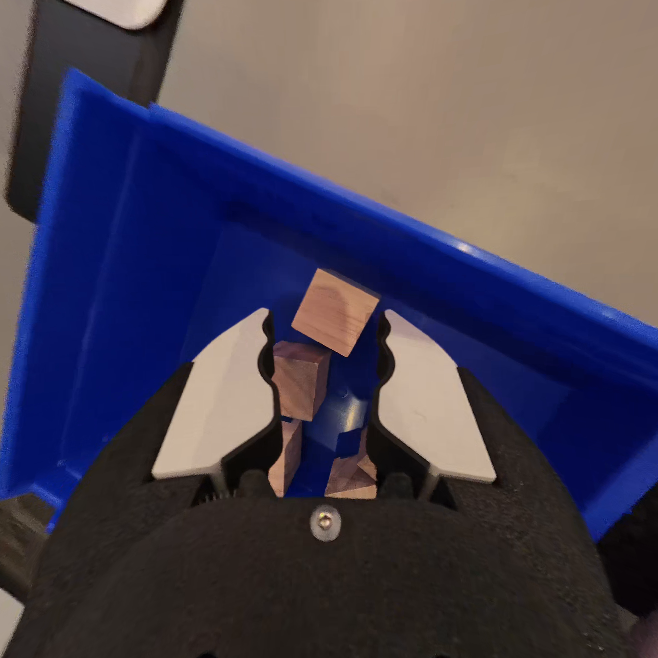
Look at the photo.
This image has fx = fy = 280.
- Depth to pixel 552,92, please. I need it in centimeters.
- Somewhere near 15.1cm.
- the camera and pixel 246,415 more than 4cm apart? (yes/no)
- Yes.
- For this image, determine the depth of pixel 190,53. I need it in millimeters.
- Somewhere near 187mm.
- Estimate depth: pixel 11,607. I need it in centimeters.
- Roughly 157.3cm.
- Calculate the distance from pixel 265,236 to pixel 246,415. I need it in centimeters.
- I'd say 15.4cm.
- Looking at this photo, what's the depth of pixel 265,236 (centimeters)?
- About 19.8cm.
